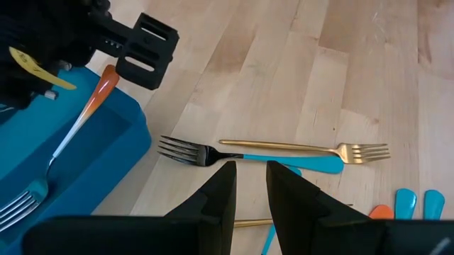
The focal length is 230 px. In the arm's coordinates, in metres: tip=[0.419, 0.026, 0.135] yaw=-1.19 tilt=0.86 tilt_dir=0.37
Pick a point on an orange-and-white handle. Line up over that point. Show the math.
Orange-and-white handle: at (109, 78)
Going straight down, the gripper lands at: (237, 216)
Error right in the image ≈ -0.127 m
Error up in the image ≈ 0.116 m
Image right, in the arm's axes = (cos(yaw), sin(yaw)) = (cos(-1.19), sin(-1.19)) = (0.372, -0.928)
Image up, in the arm's axes = (-sin(yaw), cos(yaw)) = (0.928, 0.372)
Move = error right * image right + error up * image up = -0.127 * (0.372, -0.928) + 0.116 * (0.928, 0.372) = (0.060, 0.161) m
Target = tip + move = (0.419, 0.026) + (0.060, 0.161) = (0.479, 0.187) m
Length of the move = sqrt(0.060^2 + 0.161^2) = 0.172 m
Lined up to begin with (within 0.02 m)? 0.172 >= 0.02, so no
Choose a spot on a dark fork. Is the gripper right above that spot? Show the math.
Dark fork: at (191, 153)
Going straight down, the gripper lands at: (237, 216)
Error right in the image ≈ -0.051 m
Error up in the image ≈ 0.067 m
Image right, in the arm's axes = (cos(yaw), sin(yaw)) = (cos(-1.19), sin(-1.19)) = (0.372, -0.928)
Image up, in the arm's axes = (-sin(yaw), cos(yaw)) = (0.928, 0.372)
Move = error right * image right + error up * image up = -0.051 * (0.372, -0.928) + 0.067 * (0.928, 0.372) = (0.043, 0.072) m
Target = tip + move = (0.419, 0.026) + (0.043, 0.072) = (0.462, 0.098) m
Length of the move = sqrt(0.043^2 + 0.072^2) = 0.084 m
Lined up (within 0.02 m)? 0.084 >= 0.02, so no
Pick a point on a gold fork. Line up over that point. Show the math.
Gold fork: at (355, 153)
Going straight down, the gripper lands at: (237, 216)
Error right in the image ≈ 0.137 m
Error up in the image ≈ 0.068 m
Image right, in the arm's axes = (cos(yaw), sin(yaw)) = (cos(-1.19), sin(-1.19)) = (0.372, -0.928)
Image up, in the arm's axes = (-sin(yaw), cos(yaw)) = (0.928, 0.372)
Move = error right * image right + error up * image up = 0.137 * (0.372, -0.928) + 0.068 * (0.928, 0.372) = (0.114, -0.102) m
Target = tip + move = (0.419, 0.026) + (0.114, -0.102) = (0.533, -0.076) m
Length of the move = sqrt(0.114^2 + (-0.102)^2) = 0.153 m
Lined up to begin with (within 0.02 m)? 0.153 >= 0.02, so no
